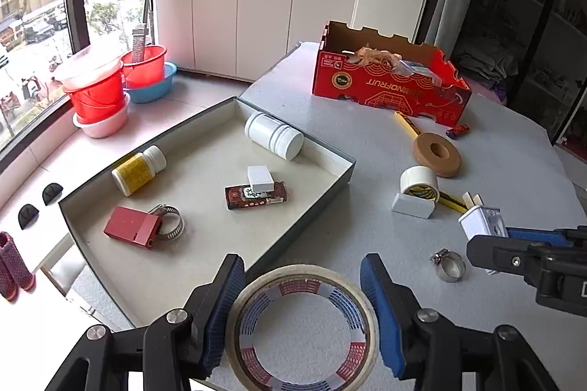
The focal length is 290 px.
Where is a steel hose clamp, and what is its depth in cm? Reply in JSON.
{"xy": [160, 210], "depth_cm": 27.1}
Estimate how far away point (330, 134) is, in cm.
42.2
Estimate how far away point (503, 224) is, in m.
0.15
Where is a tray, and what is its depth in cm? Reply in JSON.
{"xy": [209, 152], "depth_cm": 35.6}
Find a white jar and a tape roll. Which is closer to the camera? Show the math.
White jar: pixel (266, 131), depth ≈ 34.5 cm
Tape roll: pixel (281, 282), depth ≈ 9.8 cm
Comparison: 9.8 < 34.5
Closer: tape roll
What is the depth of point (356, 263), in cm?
28.0
